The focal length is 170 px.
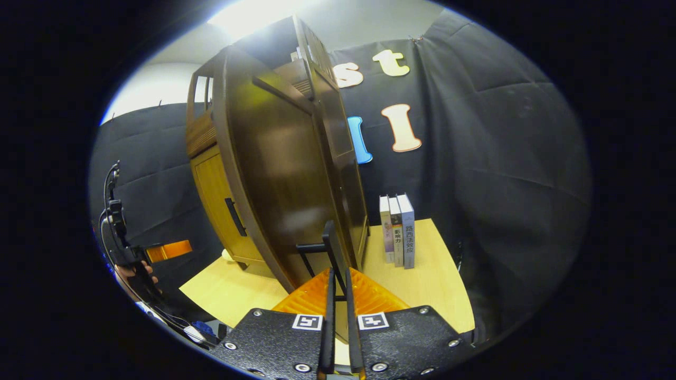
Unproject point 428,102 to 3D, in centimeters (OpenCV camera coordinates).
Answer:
(51.0, -59.5, 73.4)

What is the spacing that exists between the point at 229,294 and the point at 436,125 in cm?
137.2

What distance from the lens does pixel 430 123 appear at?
0.769 meters

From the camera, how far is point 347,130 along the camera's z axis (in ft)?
1.940

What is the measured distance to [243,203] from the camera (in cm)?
9.3

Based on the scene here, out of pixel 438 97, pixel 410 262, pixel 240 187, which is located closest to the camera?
pixel 240 187

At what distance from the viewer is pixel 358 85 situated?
0.802 m

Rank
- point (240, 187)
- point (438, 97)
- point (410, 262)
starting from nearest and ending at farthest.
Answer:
point (240, 187)
point (410, 262)
point (438, 97)

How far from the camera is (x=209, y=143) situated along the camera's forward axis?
0.425m

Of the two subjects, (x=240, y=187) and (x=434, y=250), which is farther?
(x=434, y=250)

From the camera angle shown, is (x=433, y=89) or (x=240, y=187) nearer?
(x=240, y=187)

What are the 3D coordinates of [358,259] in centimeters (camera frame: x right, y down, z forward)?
(5.6, 21.3, 44.7)

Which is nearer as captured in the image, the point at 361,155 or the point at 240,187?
the point at 240,187

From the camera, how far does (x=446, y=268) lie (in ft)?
1.383

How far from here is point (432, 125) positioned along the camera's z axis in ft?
2.512

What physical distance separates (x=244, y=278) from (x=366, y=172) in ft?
2.924

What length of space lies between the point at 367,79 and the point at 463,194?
35.22 inches

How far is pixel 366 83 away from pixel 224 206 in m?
1.018

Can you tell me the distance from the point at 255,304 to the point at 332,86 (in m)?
0.940

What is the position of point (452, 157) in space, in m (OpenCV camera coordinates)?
(0.564, -0.211, 0.690)

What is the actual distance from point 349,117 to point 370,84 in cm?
28.3

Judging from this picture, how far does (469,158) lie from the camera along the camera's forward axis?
565mm

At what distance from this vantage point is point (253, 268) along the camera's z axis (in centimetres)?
67.5
